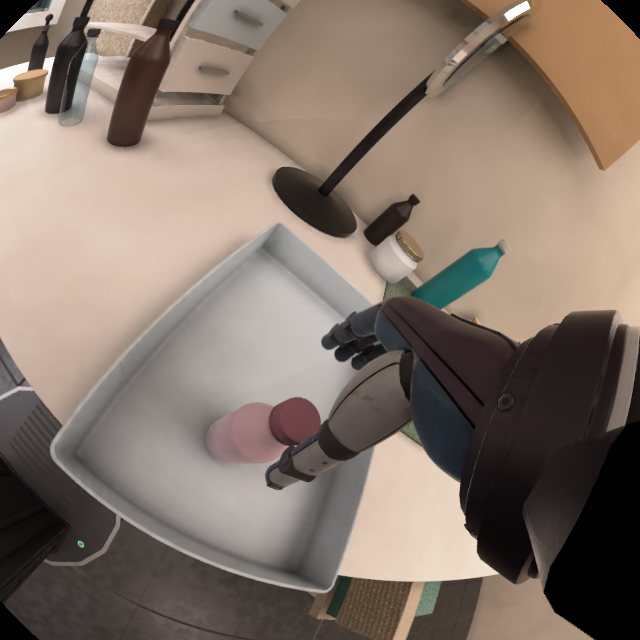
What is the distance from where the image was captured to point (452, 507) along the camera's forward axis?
34.8 centimetres

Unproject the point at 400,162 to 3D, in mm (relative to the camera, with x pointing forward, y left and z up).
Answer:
(555, -208, 407)

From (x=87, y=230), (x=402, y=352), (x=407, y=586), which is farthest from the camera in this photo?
(x=407, y=586)

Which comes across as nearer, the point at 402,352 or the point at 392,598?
the point at 402,352

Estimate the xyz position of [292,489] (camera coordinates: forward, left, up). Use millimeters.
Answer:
(223, 28, -174)

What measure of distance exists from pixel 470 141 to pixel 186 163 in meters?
0.644

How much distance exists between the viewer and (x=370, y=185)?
622 mm

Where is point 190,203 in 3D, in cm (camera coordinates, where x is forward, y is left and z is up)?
(32.8, 19.7, 17.7)

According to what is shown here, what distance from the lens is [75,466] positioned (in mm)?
98

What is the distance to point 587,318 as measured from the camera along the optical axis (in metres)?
0.030

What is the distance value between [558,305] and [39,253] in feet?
3.912

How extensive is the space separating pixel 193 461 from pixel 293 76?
0.834 m

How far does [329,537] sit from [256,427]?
0.517 ft

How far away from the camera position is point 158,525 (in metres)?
0.118

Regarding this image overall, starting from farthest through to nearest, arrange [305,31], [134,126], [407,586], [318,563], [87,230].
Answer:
1. [305,31]
2. [407,586]
3. [134,126]
4. [87,230]
5. [318,563]

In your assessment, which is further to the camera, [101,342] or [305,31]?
[305,31]

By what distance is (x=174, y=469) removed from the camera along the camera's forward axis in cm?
16.9

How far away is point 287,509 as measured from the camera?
207 mm

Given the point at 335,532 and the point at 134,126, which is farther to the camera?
the point at 134,126

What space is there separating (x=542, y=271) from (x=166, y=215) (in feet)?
3.057

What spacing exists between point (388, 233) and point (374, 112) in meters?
0.329

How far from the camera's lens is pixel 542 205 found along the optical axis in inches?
18.15

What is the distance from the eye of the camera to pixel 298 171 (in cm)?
57.3
